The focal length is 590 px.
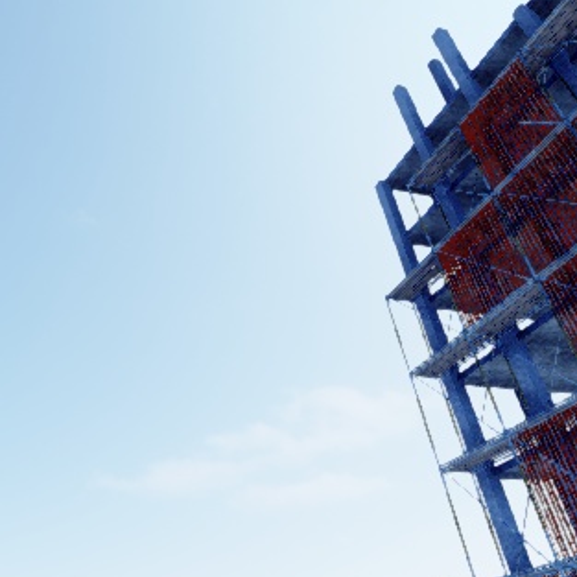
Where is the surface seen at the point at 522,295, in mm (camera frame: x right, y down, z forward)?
(8376, -152, 23584)

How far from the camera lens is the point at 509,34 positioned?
1070 inches

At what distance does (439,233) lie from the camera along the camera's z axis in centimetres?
3311

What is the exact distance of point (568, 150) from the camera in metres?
21.5

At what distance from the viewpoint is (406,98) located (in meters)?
33.6

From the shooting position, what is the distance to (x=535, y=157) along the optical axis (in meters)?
23.1

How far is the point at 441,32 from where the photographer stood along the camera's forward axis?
31.0 metres

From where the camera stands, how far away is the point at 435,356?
88.8 feet

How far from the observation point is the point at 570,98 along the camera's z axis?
25.9 meters

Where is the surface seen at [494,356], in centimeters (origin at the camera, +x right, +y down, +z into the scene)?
(839, 237, 2726)

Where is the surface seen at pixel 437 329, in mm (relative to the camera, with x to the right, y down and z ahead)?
(6858, 1428, 30443)

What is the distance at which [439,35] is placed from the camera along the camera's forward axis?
30969 millimetres

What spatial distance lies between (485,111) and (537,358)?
10872 mm
